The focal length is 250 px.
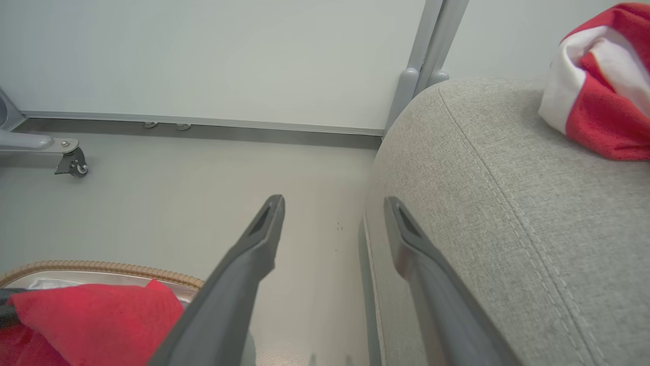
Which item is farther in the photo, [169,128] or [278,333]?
[169,128]

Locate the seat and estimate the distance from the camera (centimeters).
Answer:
(508, 213), 16.4 centimeters

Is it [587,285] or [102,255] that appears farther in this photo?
[102,255]

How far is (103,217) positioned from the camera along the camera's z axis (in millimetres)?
510

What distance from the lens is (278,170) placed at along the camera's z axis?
2.121 ft

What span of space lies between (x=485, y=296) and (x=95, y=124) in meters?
0.983

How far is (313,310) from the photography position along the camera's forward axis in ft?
1.423

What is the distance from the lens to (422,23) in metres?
0.477

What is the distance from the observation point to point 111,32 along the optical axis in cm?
48.2

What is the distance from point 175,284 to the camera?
11.20 inches

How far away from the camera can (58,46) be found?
49.6 cm

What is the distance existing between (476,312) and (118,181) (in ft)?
2.436

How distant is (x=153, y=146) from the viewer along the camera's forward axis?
65.9cm

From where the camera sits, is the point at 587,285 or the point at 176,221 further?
the point at 176,221

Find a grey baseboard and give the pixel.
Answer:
(202, 127)

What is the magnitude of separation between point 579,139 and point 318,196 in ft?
1.561

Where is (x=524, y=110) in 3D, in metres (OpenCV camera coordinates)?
(0.178, -0.080, 0.214)

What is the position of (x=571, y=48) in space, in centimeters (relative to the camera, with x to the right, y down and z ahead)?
(17.5, -10.8, 16.5)

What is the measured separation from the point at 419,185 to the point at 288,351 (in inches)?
13.18
